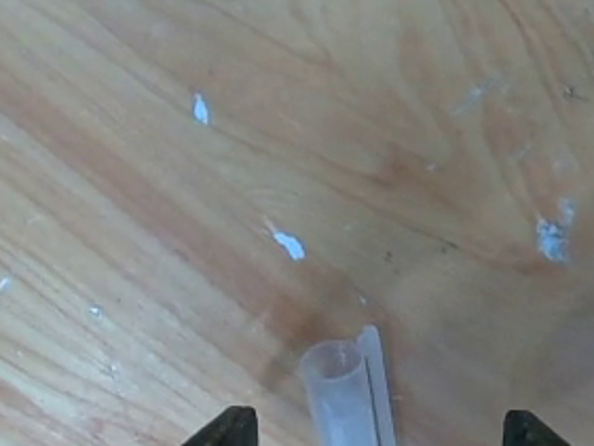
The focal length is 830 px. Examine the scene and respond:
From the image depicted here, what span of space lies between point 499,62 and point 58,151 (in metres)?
0.07

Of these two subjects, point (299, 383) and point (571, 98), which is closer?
point (571, 98)

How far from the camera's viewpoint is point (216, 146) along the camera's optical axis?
0.13 m

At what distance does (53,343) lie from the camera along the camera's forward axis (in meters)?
0.16

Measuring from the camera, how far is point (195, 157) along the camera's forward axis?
13.3 centimetres

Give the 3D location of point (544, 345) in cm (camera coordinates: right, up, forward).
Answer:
(4.4, -2.1, 14.0)

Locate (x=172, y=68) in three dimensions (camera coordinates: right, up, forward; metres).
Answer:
(-0.018, 0.022, 0.126)

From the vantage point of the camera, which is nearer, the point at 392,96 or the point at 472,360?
the point at 392,96

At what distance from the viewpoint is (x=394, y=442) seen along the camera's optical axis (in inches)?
6.09

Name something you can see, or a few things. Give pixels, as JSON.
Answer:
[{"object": "clear plastic pen cap", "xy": [354, 432]}]

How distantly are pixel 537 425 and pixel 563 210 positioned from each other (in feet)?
0.12

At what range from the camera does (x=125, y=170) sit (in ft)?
0.45

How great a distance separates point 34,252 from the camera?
14.9cm

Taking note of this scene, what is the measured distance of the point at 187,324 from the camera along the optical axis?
0.496 ft

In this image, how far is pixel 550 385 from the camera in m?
0.14

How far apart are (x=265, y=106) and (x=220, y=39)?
0.038 feet
